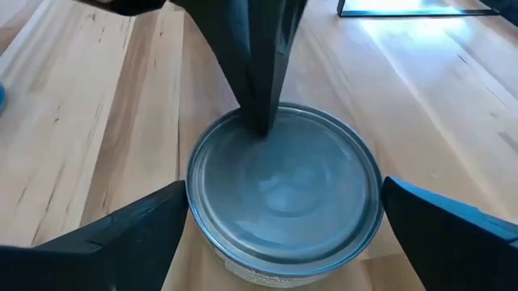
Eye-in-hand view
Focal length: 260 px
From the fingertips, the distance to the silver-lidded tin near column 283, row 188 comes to 0.4 cm.
